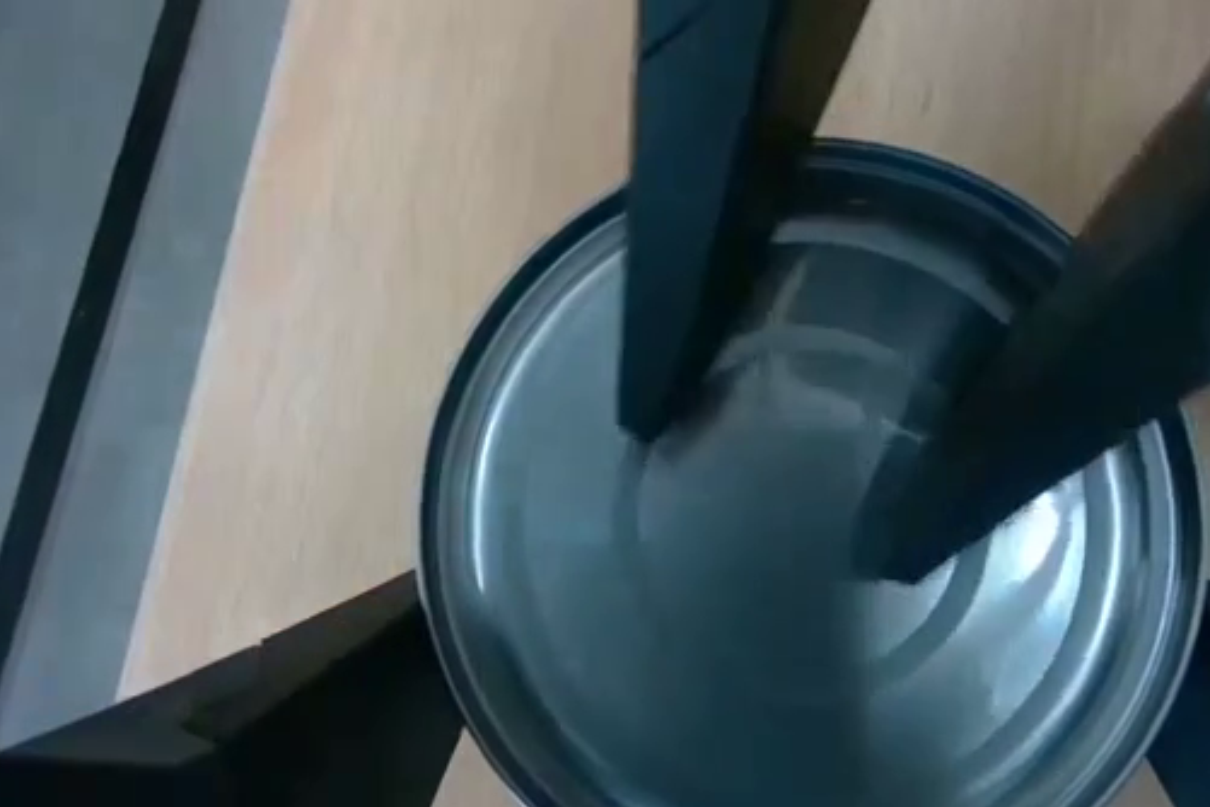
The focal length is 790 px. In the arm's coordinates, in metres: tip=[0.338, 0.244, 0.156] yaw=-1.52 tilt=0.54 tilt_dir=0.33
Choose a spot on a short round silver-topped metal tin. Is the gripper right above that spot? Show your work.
Short round silver-topped metal tin: at (812, 508)
Where the gripper would land: (794, 578)
Offset right in the image ≈ 0.004 m
Offset up in the image ≈ 0.007 m
Image right, in the arm's axes = (cos(yaw), sin(yaw)) = (cos(-1.52), sin(-1.52)) = (0.051, -0.999)
Image up, in the arm's axes = (-sin(yaw), cos(yaw)) = (0.999, 0.051)
Move = offset right * image right + offset up * image up = 0.004 * (0.051, -0.999) + 0.007 * (0.999, 0.051) = (0.007, -0.004) m
Goal = tip + move = (0.338, 0.244) + (0.007, -0.004) = (0.345, 0.240) m
Distance to move = sqrt(0.007^2 + (-0.004)^2) = 0.008 m
Lined up (within 0.02 m)? 0.008 < 0.02, so yes
